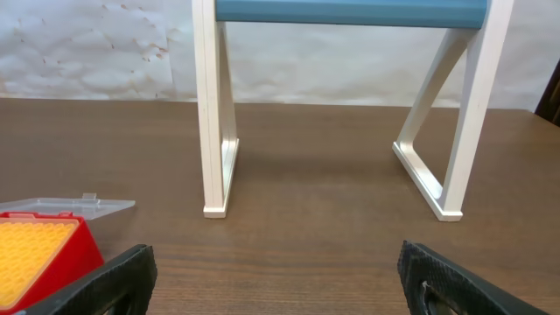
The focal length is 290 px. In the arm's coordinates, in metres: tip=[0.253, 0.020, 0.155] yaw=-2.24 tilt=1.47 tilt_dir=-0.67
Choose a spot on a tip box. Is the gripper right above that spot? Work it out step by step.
Tip box: pixel (39, 254)
Going straight down, the gripper lands: below the picture
Error right in the picture ~ -0.196 m
Error up in the picture ~ 0.080 m
Picture right, in the arm's axes = (cos(yaw), sin(yaw)) = (cos(-2.24), sin(-2.24)) = (-0.620, -0.784)
Picture up, in the arm's axes = (-sin(yaw), cos(yaw)) = (0.784, -0.620)
Move = error right * picture right + error up * picture up = -0.196 * (-0.620, -0.784) + 0.080 * (0.784, -0.620) = (0.184, 0.104) m
Target = tip + move = (0.253, 0.020) + (0.184, 0.104) = (0.437, 0.124) m
Length of the move = sqrt(0.184**2 + 0.104**2) = 0.211 m
Lined up (within 0.02 m)? 0.211 >= 0.02, so no
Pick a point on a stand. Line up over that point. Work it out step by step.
Stand: pixel (350, 13)
Going straight down, the gripper lands: below the picture
Error right in the picture ~ 0.062 m
Error up in the picture ~ 0.245 m
Picture right, in the arm's axes = (cos(yaw), sin(yaw)) = (cos(-2.24), sin(-2.24)) = (-0.620, -0.784)
Picture up, in the arm's axes = (-sin(yaw), cos(yaw)) = (0.784, -0.620)
Move = error right * picture right + error up * picture up = 0.062 * (-0.620, -0.784) + 0.245 * (0.784, -0.620) = (0.154, -0.201) m
Target = tip + move = (0.253, 0.020) + (0.154, -0.201) = (0.407, -0.181) m
Length of the move = sqrt(0.154**2 + (-0.201)**2) = 0.253 m
Lined up before moving (within 0.02 m)? 0.253 >= 0.02, so no
